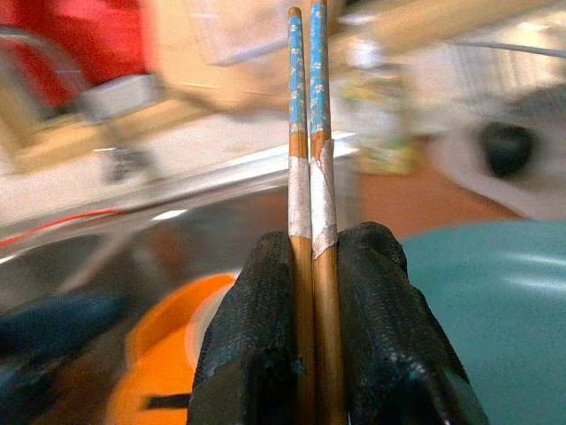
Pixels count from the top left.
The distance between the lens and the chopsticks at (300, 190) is 4 inches.
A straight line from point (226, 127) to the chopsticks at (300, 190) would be 20 inches long.
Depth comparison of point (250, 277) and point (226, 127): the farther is point (226, 127).
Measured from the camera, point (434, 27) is 18 inches away.
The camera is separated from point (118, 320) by 6 inches.
